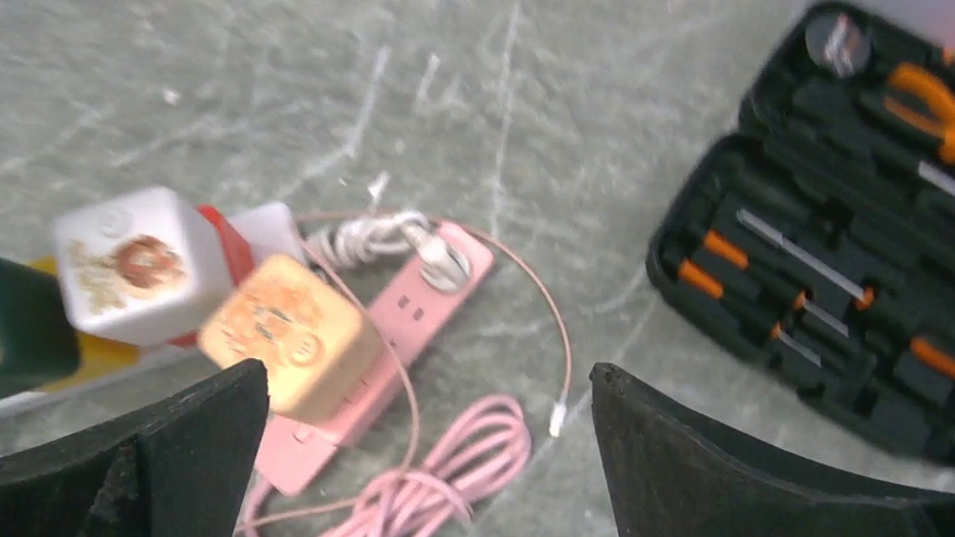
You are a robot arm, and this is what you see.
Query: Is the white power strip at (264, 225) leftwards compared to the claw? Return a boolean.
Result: true
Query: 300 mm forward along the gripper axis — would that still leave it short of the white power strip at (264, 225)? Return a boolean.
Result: false
